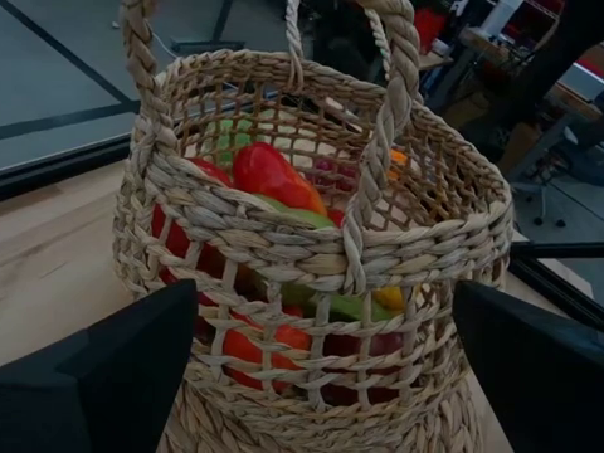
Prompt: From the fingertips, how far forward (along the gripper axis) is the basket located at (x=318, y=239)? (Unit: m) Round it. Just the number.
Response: 0.07

